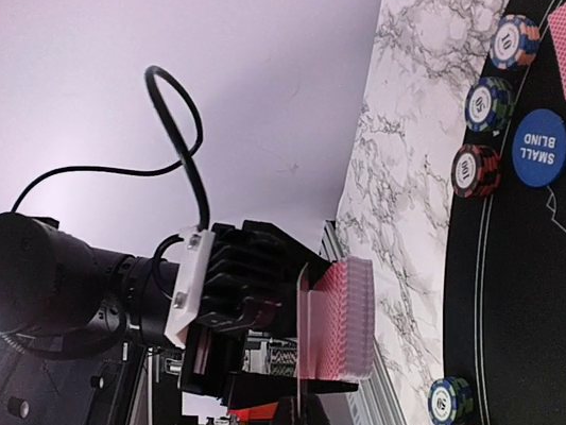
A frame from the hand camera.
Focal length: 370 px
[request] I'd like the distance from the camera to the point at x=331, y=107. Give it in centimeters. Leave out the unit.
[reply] 61.8
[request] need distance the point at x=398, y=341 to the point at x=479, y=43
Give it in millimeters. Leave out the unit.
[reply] 302
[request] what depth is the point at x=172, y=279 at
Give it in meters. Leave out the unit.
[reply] 0.208
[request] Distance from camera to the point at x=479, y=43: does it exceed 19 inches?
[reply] nope
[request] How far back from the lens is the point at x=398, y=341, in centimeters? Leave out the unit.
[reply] 36.0
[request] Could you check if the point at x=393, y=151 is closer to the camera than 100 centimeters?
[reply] yep
